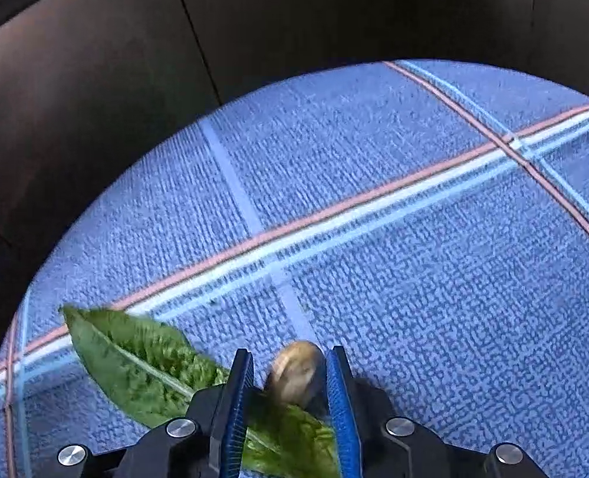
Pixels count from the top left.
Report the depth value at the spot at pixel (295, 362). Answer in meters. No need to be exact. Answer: Approx. 0.12 meters
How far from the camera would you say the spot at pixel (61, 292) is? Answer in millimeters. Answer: Approx. 187 millimeters
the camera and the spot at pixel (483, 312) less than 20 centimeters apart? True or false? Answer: True
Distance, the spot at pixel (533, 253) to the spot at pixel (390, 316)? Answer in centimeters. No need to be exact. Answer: Approx. 8 centimeters
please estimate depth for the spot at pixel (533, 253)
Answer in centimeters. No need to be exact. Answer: Approx. 15 centimeters
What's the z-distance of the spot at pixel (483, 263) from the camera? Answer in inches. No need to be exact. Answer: Approx. 6 inches
